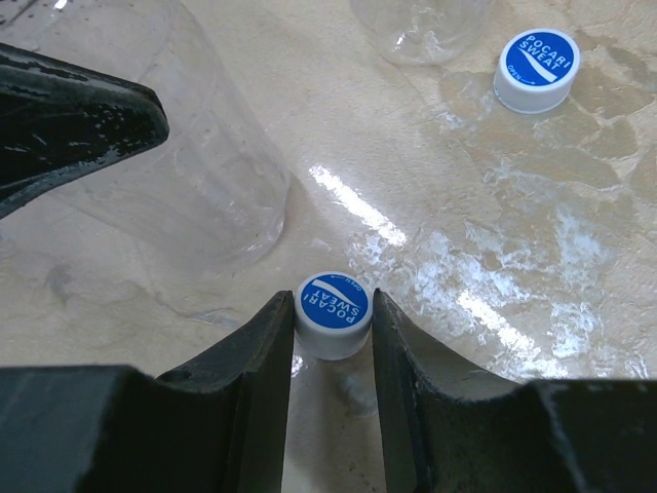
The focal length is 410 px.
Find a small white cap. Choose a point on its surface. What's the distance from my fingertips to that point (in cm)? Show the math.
Where the fingertips would meet: pixel (332, 301), depth ≈ 14.9 cm
Small white cap: pixel (539, 61), depth ≈ 15.6 cm
Ahead = object depth − fingertip depth = 15.6 − 14.9 = 0.7 cm
Right of the fingertips ≈ 8.0 cm
Down from the fingertips ≈ -9.3 cm
Distance = √(ahead² + right² + down²) = √(0.7² + 8.0² + (-9.3)²) = 12.3 cm
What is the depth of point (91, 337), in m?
0.190
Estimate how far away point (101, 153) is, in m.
0.081
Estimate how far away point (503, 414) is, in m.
0.039
